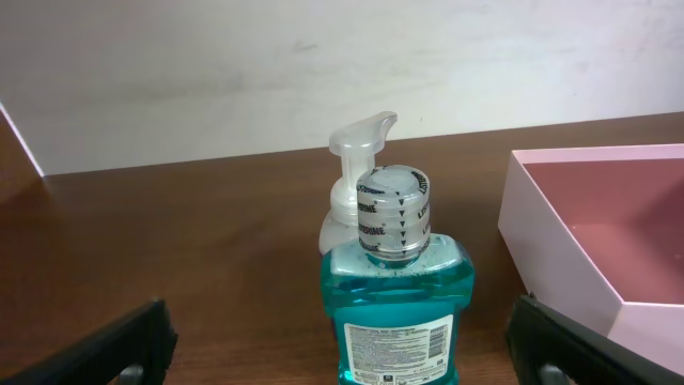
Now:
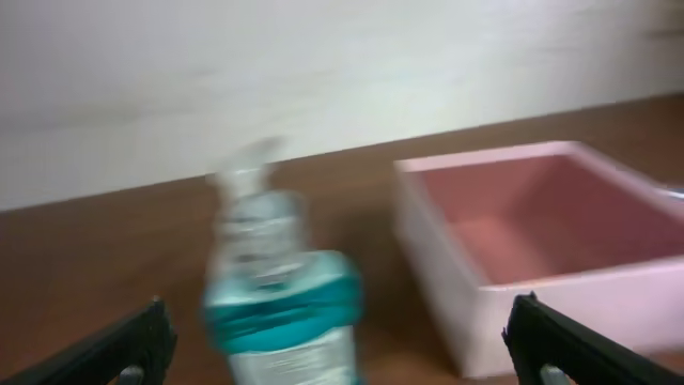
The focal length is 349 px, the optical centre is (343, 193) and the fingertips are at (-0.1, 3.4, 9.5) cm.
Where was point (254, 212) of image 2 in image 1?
[391, 184]
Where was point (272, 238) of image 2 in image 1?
[404, 213]
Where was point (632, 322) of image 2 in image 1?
out of view
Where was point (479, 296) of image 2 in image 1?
[618, 310]
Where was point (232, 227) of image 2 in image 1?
[365, 196]
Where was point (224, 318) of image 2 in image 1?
[342, 286]
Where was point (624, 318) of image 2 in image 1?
out of view
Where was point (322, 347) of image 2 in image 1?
[430, 331]
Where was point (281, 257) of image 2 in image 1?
[408, 234]
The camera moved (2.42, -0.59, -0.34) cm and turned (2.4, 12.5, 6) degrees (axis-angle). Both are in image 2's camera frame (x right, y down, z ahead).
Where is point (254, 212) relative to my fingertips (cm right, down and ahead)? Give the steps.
Match in image 1: (391, 184)
Lens distortion: small
Corrected for the turn = (391, 184) rotated by (-2.4, -12.5, -6) degrees = (314, 198)
Disparity in x = 314 - 254 = 60 px
Pixels from centre = 314 - 343 = -29 px
Depth = (focal length × move right - pixels from centre × move ahead) / disparity = (349 × 2.42 - (-29) × (-0.34)) / 60 = (844.58 - 9.86) / 60 = 834.72 / 60 = 13.9 cm
Right of the camera = (x - centre x) × depth / focal length = (254 - 343) × 13.9 / 349 = -3.5 cm
Down from the camera = (y - centre y) × depth / focal length = (212 - 193) × 13.9 / 349 = 0.8 cm
From the fingertips = (right, down, depth) - fingertips = (-3.5, 0.8, 13.9) - (-0.1, 3.4, 9.5) = (-3.4, -2.6, 4.4) cm
Between the fingers? no
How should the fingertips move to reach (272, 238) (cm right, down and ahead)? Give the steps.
Match in image 1: (404, 213)
Lens distortion: small
Corrected for the turn = (404, 213) rotated by (-2.4, -12.5, -6) degrees = (330, 225)
Disparity in x = 330 - 272 = 58 px
Pixels from centre = 330 - 343 = -13 px
Depth = (focal length × move right - pixels from centre × move ahead) / disparity = (349 × 2.42 - (-13) × (-0.34)) / 58 = (844.58 - 4.42) / 58 = 840.16 / 58 = 14.5 cm
Right of the camera = (x - centre x) × depth / focal length = (272 - 343) × 14.5 / 349 = -2.9 cm
Down from the camera = (y - centre y) × depth / focal length = (238 - 193) × 14.5 / 349 = 1.9 cm
From the fingertips = (right, down, depth) - fingertips = (-2.9, 1.9, 14.5) - (-0.1, 3.4, 9.5) = (-2.8, -1.5, 5.0) cm
Between the fingers? no
